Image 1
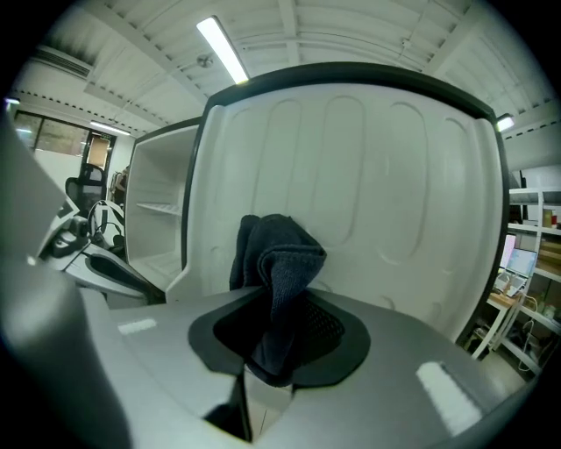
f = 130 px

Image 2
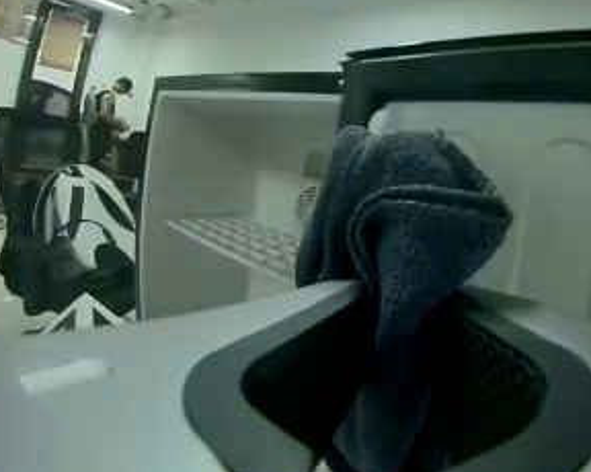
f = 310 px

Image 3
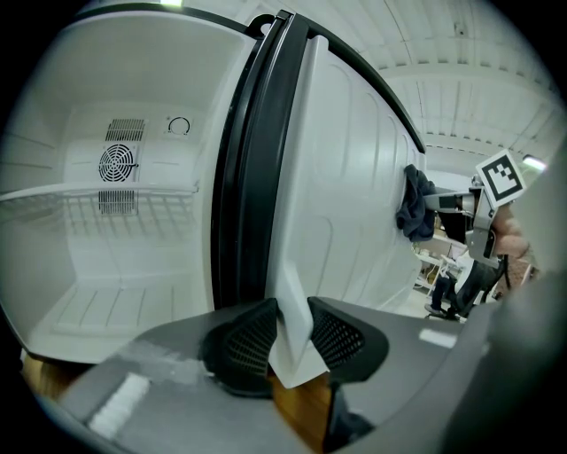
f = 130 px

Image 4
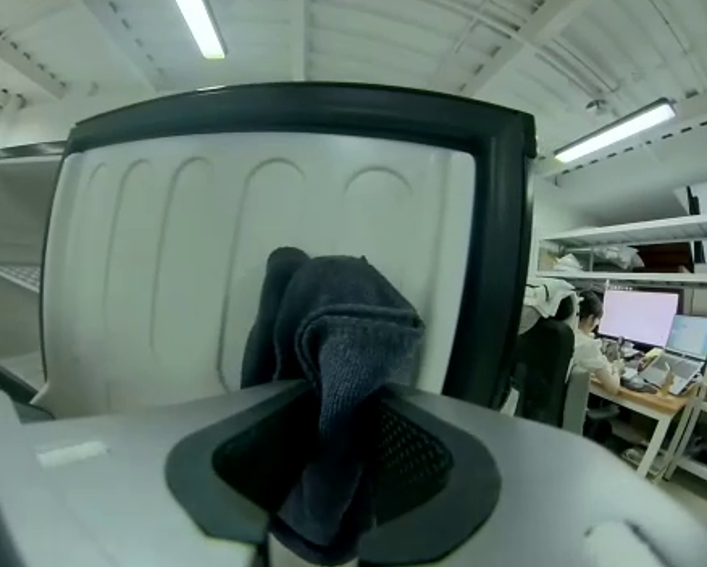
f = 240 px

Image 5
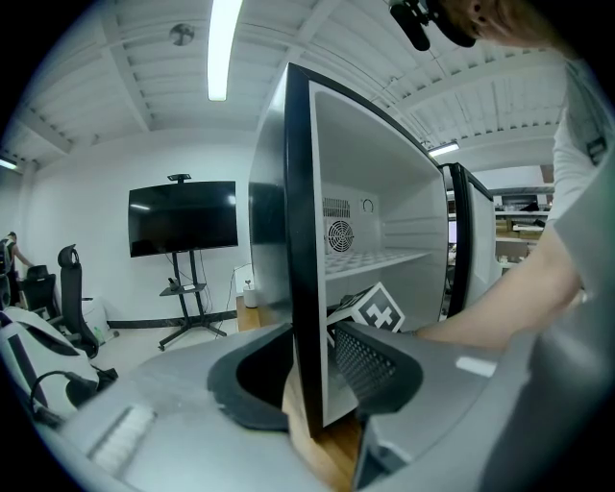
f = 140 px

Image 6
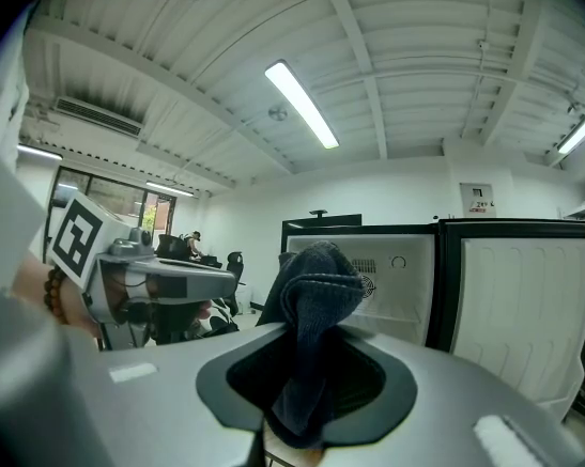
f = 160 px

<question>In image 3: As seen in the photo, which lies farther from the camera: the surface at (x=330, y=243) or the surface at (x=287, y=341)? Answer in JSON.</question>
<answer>{"answer": "surface at (x=330, y=243)"}</answer>
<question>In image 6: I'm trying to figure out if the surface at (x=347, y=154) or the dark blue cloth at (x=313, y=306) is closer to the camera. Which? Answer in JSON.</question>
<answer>{"answer": "dark blue cloth at (x=313, y=306)"}</answer>
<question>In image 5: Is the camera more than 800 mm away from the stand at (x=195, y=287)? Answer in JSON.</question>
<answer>{"answer": true}</answer>
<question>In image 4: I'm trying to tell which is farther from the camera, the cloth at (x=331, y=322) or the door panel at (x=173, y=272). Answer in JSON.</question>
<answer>{"answer": "door panel"}</answer>
